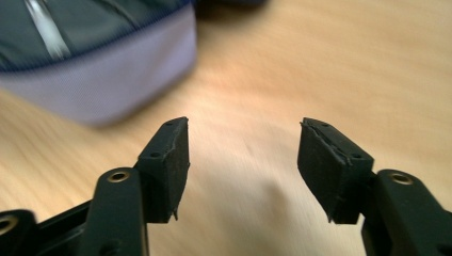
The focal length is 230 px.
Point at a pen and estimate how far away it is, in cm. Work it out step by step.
Position in the image: (48, 32)
Edge pixels: (39, 31), (55, 23)
Size in pixels = √((55 − 39)² + (31 − 23)²) = 18 px
Actual size ≈ 1.3 cm
Depth = focal length × actual size / size in pixels = 230 × 1.3 / 18 = 16.6 cm
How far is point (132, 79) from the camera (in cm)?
12.2
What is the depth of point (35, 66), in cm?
9.5
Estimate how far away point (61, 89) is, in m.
0.104
